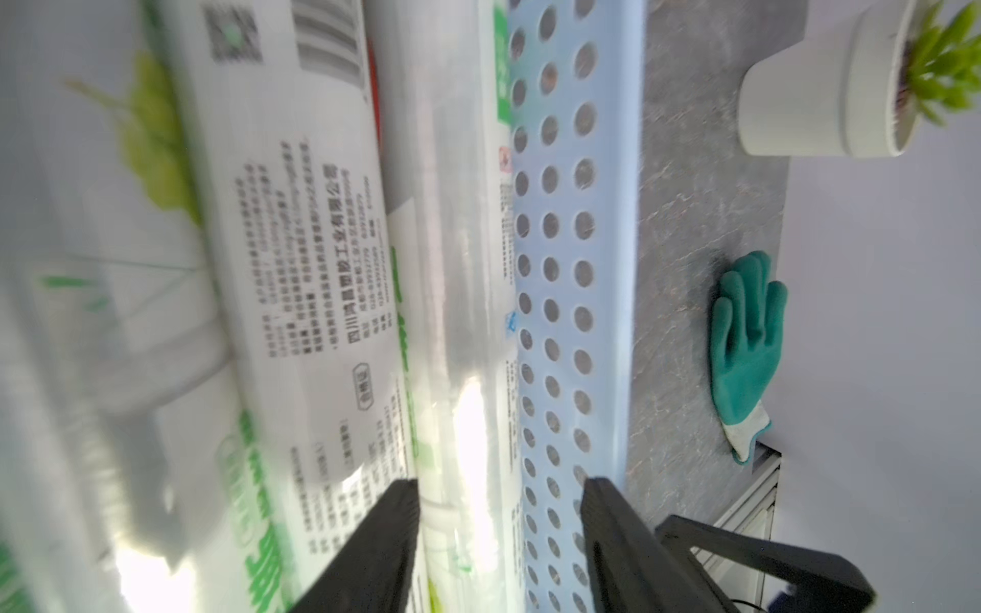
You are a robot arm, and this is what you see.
The side of the image the plastic wrap at <437, 41> must move toward to reach the potted plant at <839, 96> is the right.
In terms of distance from the viewer, the potted plant is, compared with the light-blue basket at <577, 41>, farther.
If the robot picked up the light-blue basket at <577, 41>, it would carry it to the potted plant by moving it to the right in the frame.
the plastic wrap at <437, 41> is the destination; in depth from the camera, the potted plant goes closer
